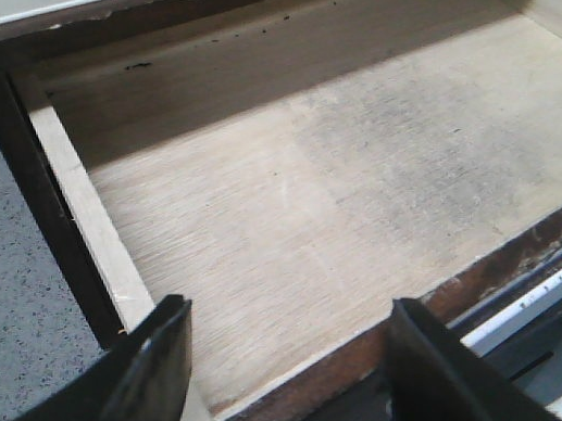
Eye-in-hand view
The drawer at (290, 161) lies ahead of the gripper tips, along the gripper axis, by 6.3in.
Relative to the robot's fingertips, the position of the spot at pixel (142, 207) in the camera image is higher.
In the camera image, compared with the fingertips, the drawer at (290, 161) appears higher.
